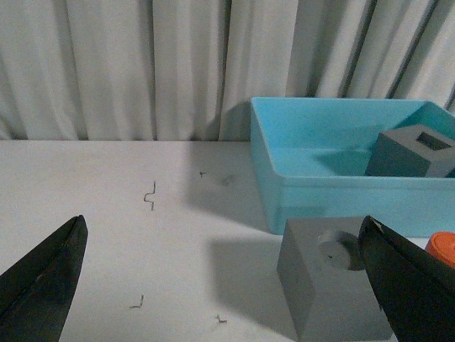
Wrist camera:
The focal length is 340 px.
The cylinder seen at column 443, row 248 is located 335 mm from the end effector's fingertips.
